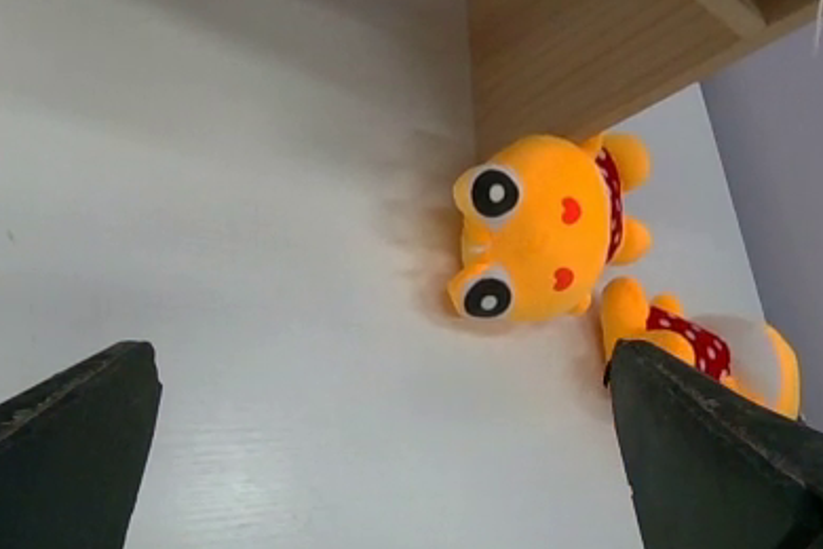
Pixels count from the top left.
Where should a robot be, right or left of the yellow toy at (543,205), to push it away from the side edge of the picture it's nearest?
A. right
B. left

A. right

Suppose the gripper grabbed at its current spot and missed the yellow toy; from the camera's view, was the miss to the left or right of the yellow toy?
A. right
B. left

B. left

